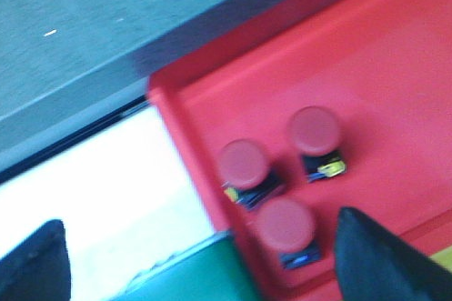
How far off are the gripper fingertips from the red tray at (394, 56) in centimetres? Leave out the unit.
34.2
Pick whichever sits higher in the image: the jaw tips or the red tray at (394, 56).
the red tray at (394, 56)
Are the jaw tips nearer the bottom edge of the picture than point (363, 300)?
no
